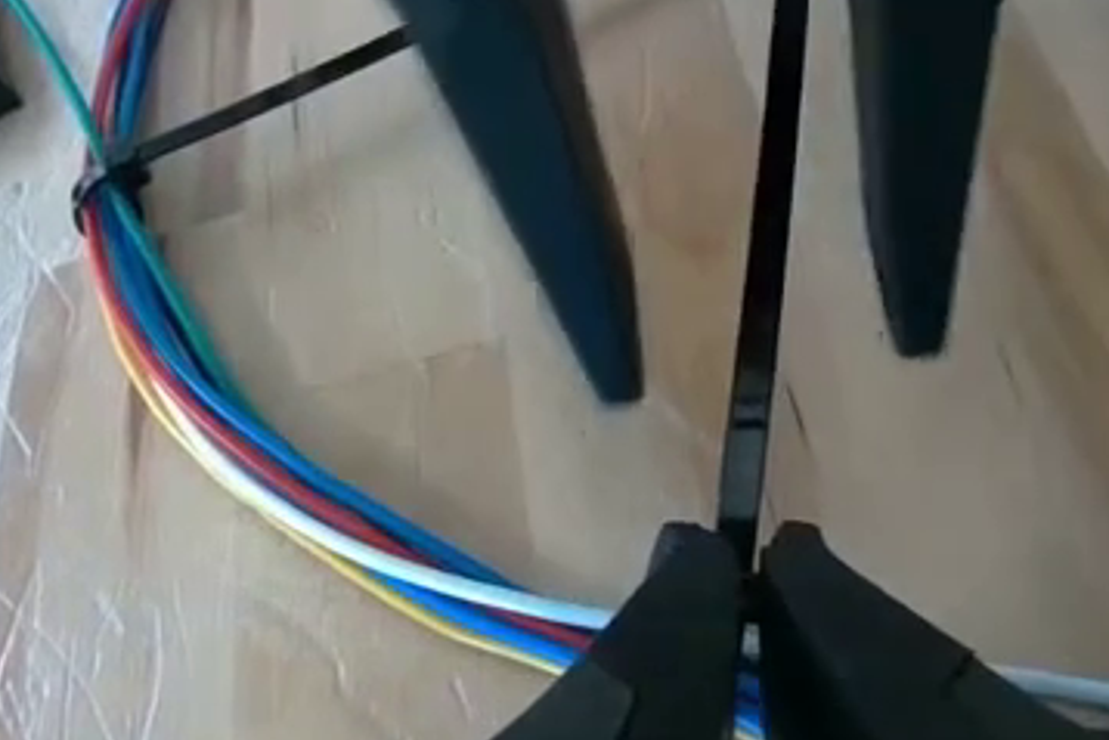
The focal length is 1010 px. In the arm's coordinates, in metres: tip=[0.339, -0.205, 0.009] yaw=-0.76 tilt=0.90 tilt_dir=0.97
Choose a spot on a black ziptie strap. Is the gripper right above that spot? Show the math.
Black ziptie strap: pixel (745, 469)
Where the gripper would land: (754, 633)
Offset right in the picture ~ 0.000 m
Offset up in the picture ~ 0.021 m
Picture right, in the arm's axes = (cos(yaw), sin(yaw)) = (cos(-0.76), sin(-0.76)) = (0.725, -0.689)
Picture up, in the arm's axes = (-sin(yaw), cos(yaw)) = (0.689, 0.725)
Move = offset right * picture right + offset up * picture up = 0.000 * (0.725, -0.689) + 0.021 * (0.689, 0.725) = (0.014, 0.015) m
Target = tip + move = (0.339, -0.205) + (0.014, 0.015) = (0.353, -0.190) m
Length of the move = sqrt(0.014**2 + 0.015**2) = 0.021 m
Lined up (within 0.02 m)? 0.021 >= 0.02, so no
